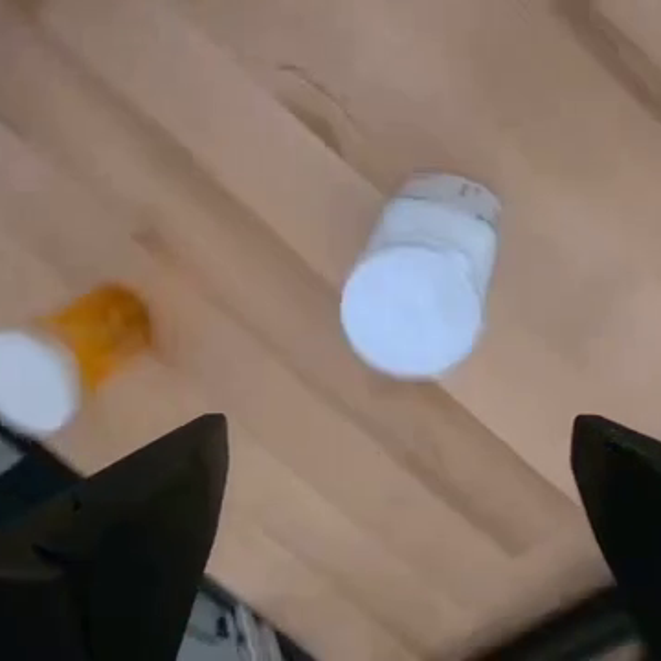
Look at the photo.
Suppose the white cap at (26,379) and the white bottle at (417,283) trade spots. Would the white cap at (26,379) then be the one farther left in the image?
No
If I nudge the white cap at (26,379) away from the white bottle at (417,283), which way does it travel in the photo, right or left?
Left
Dragging both straight at the camera, does the white bottle at (417,283) reach it before the white cap at (26,379)?
Yes
To make 'the white cap at (26,379) is ___ the camera than the white bottle at (417,283)' true, which would you put in the blank, closer to or farther from?
Farther from
